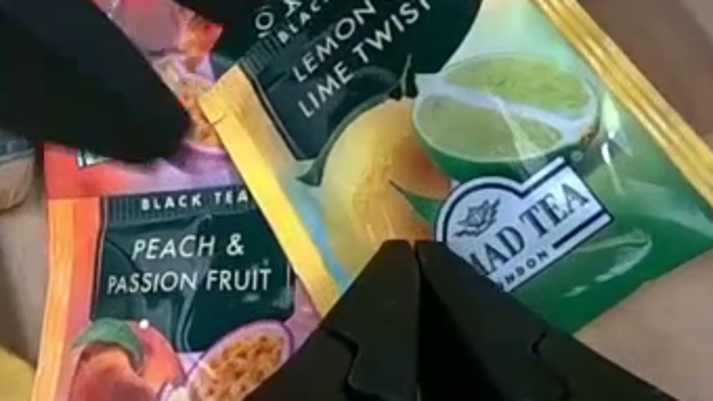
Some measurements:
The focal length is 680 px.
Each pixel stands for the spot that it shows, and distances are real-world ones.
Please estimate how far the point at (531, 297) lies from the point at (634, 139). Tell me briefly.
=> approx 1.0 in
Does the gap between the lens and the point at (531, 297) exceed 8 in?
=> no
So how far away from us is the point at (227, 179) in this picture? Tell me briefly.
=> Estimated at 5.1 in.
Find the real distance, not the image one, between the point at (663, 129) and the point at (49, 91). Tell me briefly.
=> Roughly 3.1 in in a straight line.
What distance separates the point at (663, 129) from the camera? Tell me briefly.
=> 3.6 in or so.
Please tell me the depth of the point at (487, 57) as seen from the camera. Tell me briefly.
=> Close to 4.1 in.
